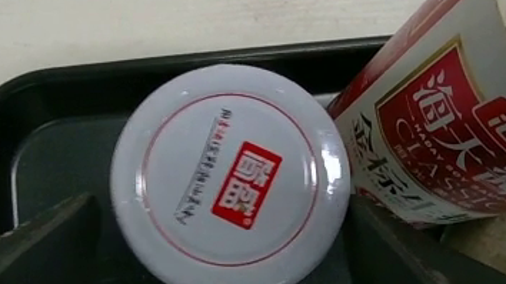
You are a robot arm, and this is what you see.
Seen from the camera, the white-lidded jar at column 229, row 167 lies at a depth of 5.6 in.
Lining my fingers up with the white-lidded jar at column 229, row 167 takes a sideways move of 0.1 in to the right.
